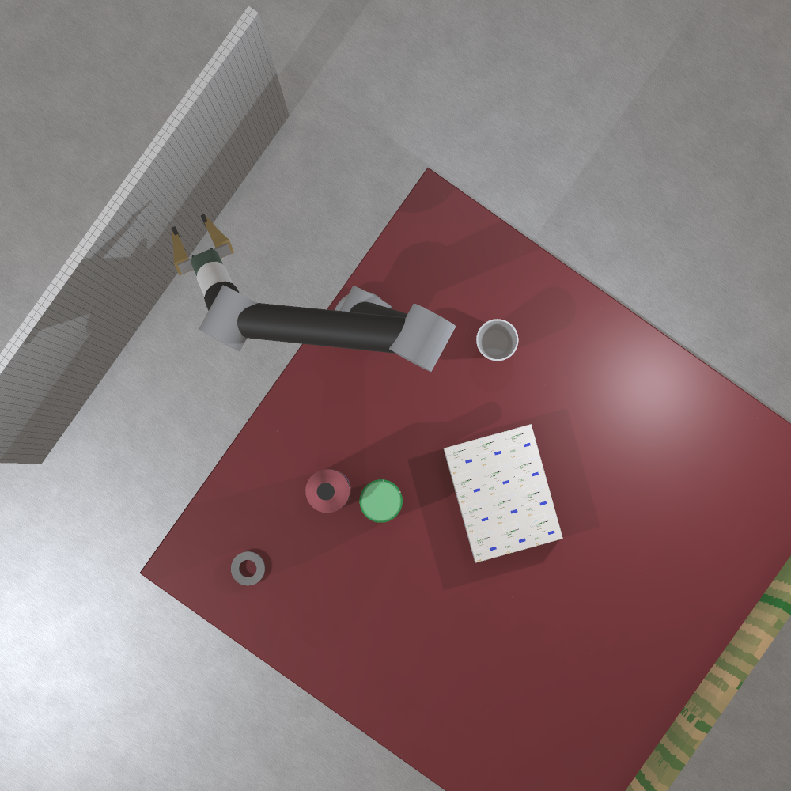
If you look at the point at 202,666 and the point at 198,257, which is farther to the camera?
the point at 202,666

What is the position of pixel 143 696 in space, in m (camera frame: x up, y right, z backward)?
(-0.646, -0.541, -5.710)

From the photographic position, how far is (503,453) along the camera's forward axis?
474.0 centimetres

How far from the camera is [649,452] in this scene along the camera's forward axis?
480.4 cm

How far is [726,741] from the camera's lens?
570.7 cm

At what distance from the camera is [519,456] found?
474.0cm

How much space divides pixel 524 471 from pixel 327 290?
1.12m

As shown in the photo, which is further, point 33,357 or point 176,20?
point 176,20

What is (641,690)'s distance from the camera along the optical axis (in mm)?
4792

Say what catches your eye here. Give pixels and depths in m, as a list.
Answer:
- cup (497, 339): 4.806 m
- jar (380, 501): 4.671 m

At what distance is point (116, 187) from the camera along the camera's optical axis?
5741 mm

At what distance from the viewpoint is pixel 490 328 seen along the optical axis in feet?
15.70

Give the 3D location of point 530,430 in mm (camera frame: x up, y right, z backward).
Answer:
(-63, 240, -4741)

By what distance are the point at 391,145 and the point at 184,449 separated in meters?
0.80

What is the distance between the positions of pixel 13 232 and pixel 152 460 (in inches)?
22.67

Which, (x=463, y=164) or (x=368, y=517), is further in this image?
(x=463, y=164)

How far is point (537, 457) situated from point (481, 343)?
229mm

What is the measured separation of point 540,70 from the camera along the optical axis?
18.861ft
